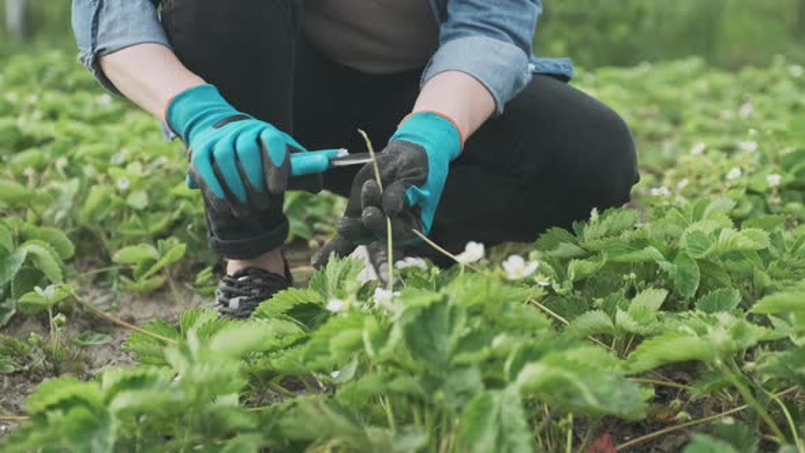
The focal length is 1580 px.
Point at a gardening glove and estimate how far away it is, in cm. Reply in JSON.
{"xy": [400, 186], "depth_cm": 166.0}
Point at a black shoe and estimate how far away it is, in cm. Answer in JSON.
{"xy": [249, 291], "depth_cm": 194.0}
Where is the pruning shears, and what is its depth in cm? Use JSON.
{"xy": [317, 163], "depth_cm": 165.7}
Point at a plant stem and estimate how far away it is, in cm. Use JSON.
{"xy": [388, 218], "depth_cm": 162.1}
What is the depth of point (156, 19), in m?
1.86
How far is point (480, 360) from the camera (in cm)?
138.9
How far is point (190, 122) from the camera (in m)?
1.75
